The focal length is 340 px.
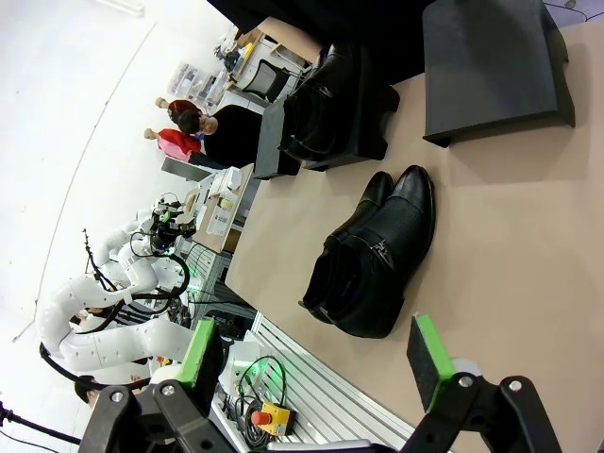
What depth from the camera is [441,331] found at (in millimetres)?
396

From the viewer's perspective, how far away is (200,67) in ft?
17.213

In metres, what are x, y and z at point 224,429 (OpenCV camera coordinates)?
(-0.259, 0.644, 0.974)

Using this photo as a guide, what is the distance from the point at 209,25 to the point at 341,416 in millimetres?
6338

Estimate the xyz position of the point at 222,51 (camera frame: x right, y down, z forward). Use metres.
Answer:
(-1.321, -2.985, 4.939)

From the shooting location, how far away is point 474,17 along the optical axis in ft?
1.224

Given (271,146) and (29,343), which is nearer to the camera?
(271,146)

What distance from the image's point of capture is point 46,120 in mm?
3824

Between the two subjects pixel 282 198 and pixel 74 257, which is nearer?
pixel 282 198

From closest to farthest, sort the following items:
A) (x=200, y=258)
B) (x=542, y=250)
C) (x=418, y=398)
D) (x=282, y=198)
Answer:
(x=542, y=250) → (x=418, y=398) → (x=282, y=198) → (x=200, y=258)

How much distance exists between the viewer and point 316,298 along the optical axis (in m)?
0.500

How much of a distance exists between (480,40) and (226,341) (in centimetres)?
101.5

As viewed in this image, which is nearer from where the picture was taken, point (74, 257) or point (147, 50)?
point (74, 257)

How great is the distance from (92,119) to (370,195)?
5232 mm

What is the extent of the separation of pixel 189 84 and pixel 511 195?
19.106 feet

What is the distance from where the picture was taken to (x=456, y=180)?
46.0 cm

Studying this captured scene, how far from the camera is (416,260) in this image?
1.512 ft

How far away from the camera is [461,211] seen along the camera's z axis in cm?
43.4

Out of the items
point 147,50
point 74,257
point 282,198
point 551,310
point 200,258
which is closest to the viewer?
point 551,310

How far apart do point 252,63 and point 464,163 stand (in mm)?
4636

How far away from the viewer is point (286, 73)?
384.2 cm

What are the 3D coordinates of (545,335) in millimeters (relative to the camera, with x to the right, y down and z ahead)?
(247, 104, 276)

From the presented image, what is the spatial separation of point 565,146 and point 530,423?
1.240ft
